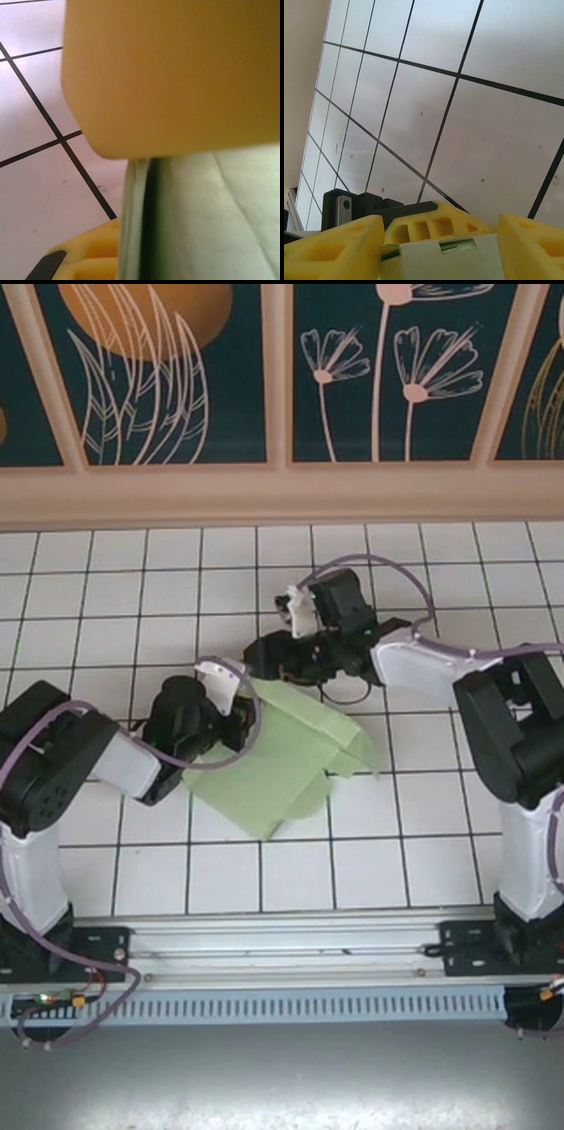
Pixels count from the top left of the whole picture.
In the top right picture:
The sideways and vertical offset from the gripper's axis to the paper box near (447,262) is 3 millimetres to the right and 7 millimetres down.
